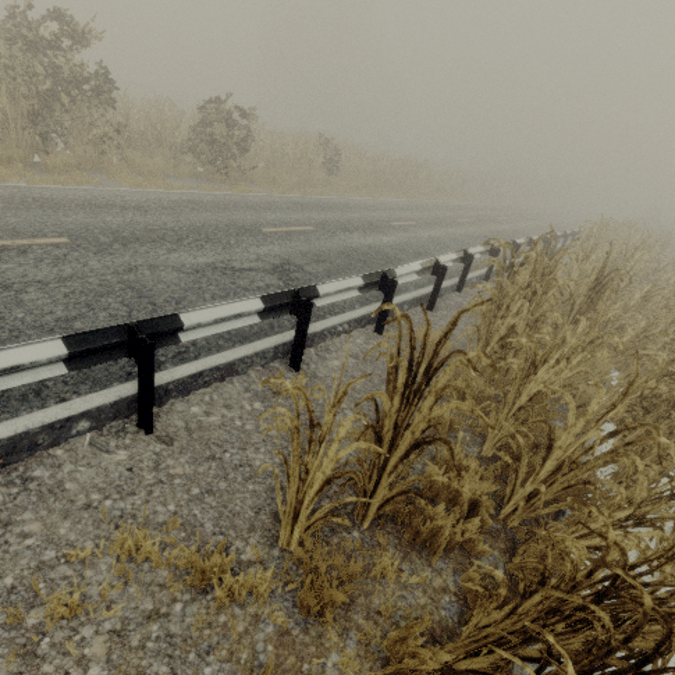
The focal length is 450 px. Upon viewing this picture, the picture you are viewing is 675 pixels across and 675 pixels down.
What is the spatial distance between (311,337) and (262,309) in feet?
4.69

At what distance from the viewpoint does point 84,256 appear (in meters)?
6.46

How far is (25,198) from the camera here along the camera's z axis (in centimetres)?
842

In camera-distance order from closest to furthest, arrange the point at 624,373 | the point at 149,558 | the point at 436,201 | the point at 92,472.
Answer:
the point at 149,558 → the point at 92,472 → the point at 624,373 → the point at 436,201

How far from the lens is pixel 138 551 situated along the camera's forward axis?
2.76 meters

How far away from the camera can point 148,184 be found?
1290 cm

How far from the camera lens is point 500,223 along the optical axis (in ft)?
72.9

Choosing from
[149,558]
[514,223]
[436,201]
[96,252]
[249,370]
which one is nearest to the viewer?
[149,558]

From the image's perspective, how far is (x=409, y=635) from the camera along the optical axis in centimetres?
252

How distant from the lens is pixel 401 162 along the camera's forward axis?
26348mm

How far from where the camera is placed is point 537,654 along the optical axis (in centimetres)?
222

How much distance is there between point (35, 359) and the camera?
3.11m

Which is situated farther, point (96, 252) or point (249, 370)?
point (96, 252)

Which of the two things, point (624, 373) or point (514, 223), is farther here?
point (514, 223)

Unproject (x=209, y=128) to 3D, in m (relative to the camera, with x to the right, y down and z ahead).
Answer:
(-4.15, -6.76, 15.39)

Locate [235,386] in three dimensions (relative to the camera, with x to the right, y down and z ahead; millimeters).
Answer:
(-1086, 540, 4812)

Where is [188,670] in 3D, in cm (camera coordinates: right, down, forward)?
(-81, 182, 231)

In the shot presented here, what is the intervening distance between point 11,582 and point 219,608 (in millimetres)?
1201

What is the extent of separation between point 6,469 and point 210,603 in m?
1.82

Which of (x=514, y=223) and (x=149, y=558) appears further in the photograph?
(x=514, y=223)
